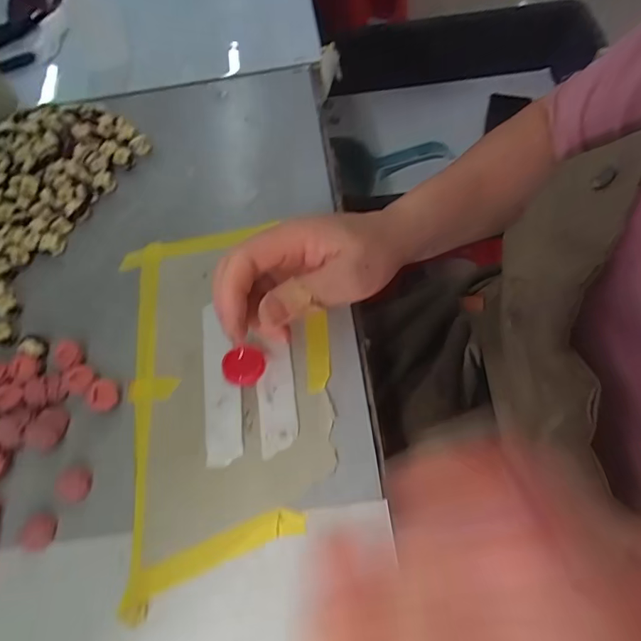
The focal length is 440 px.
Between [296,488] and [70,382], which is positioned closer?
[296,488]

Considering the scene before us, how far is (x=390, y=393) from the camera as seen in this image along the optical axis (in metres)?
0.409

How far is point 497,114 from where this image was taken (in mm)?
822

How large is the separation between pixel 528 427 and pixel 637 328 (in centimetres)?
8.7

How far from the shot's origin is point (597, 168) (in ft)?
0.815

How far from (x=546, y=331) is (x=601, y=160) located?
0.337 ft

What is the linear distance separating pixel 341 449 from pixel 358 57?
721 millimetres

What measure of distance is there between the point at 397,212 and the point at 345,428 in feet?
0.485

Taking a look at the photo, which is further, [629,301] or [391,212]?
[391,212]

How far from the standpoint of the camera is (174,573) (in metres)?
0.250

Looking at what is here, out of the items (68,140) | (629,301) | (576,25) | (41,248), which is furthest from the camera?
(576,25)

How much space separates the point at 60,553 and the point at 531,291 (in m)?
0.317

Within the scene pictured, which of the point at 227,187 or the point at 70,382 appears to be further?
the point at 227,187

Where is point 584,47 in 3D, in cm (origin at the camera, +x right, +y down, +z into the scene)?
(48.6, -50.3, 81.9)

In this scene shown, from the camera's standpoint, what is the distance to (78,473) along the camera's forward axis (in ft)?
0.913

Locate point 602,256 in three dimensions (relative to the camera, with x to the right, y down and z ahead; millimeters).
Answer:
(140, -32, 221)

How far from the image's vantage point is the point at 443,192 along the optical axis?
322mm

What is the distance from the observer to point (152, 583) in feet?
0.810

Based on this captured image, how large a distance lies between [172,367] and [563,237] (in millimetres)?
257

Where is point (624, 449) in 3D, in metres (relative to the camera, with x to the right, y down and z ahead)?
(0.138, 0.059, 0.202)

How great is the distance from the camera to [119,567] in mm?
255

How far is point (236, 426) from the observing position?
0.933 ft

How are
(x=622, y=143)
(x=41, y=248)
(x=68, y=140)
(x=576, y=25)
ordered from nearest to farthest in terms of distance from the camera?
(x=622, y=143) < (x=41, y=248) < (x=68, y=140) < (x=576, y=25)
